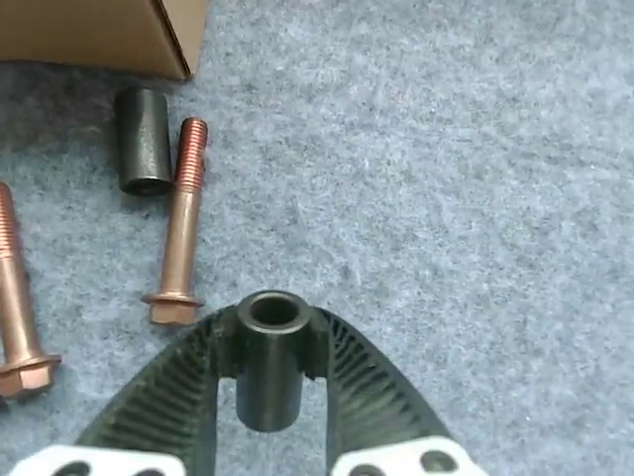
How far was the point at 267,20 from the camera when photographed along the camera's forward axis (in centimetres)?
18.1

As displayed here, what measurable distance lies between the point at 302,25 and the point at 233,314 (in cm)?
12.3

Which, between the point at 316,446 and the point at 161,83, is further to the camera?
the point at 161,83

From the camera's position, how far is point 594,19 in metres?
0.18

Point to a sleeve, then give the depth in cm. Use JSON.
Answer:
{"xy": [270, 382], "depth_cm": 11.2}

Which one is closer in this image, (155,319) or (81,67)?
(155,319)

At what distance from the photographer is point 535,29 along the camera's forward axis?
0.601 feet

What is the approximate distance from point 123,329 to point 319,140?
0.10 metres

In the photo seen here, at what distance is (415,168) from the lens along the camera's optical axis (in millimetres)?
171

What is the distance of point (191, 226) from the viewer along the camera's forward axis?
0.16 metres

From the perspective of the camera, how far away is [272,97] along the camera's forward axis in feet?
0.57

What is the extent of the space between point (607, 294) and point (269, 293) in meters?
0.13

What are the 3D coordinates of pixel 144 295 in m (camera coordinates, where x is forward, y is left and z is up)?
(0.159, 0.058, -0.023)

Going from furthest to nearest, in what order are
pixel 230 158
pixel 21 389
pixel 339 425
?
pixel 230 158 > pixel 21 389 > pixel 339 425

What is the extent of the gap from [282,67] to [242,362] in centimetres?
11.6

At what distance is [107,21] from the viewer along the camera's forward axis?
0.14m

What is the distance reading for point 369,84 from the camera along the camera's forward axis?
0.579 feet

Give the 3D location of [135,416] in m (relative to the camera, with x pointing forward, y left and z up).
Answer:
(0.083, 0.032, -0.034)
